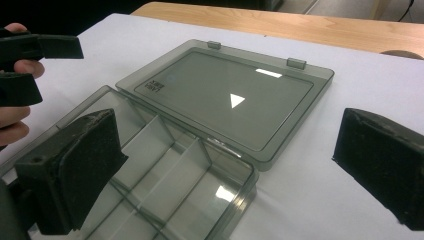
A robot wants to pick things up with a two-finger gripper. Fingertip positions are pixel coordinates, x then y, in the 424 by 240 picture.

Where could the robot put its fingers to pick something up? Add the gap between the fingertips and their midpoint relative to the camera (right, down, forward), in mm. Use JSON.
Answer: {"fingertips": [[293, 74], [300, 58]], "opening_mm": 29, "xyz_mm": [96, -60, 242]}

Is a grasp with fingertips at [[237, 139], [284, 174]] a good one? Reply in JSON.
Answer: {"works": false, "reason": "off_balance"}

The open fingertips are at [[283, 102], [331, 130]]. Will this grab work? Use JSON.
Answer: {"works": true}

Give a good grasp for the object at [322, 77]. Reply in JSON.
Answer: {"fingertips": [[294, 106], [326, 113]]}

